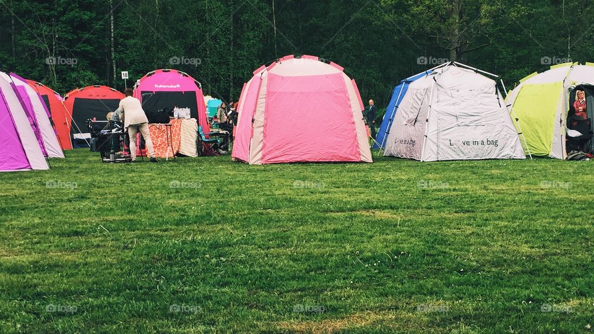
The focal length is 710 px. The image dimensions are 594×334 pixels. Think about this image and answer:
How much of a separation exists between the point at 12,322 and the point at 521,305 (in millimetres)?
3233

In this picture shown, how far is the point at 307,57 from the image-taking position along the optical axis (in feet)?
54.1

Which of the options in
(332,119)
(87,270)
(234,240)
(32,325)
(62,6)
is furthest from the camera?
(62,6)

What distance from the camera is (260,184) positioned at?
1124cm

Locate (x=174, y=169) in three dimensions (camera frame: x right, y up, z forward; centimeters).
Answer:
(-250, -4, 1443)

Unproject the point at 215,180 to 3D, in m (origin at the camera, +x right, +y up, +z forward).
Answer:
(-1.39, -0.24, 11.96)

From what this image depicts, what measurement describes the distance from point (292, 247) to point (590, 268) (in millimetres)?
2480

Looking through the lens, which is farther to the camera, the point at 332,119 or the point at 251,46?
the point at 251,46

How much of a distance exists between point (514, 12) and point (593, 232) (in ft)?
126

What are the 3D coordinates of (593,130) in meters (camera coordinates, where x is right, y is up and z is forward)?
(7.28, 0.91, 17.38)

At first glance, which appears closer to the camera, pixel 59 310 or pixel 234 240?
pixel 59 310

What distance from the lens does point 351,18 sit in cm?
4612

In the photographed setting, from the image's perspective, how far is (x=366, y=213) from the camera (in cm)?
827

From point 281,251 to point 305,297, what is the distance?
135 centimetres

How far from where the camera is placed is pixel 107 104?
25.9 meters

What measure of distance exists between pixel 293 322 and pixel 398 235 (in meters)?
2.70

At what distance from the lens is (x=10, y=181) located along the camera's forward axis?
1183 centimetres

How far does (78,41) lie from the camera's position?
43344 millimetres

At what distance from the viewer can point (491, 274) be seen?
5371mm

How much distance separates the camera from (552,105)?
17344mm

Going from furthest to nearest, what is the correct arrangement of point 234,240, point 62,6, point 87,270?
point 62,6 > point 234,240 > point 87,270

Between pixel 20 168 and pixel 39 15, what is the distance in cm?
3145
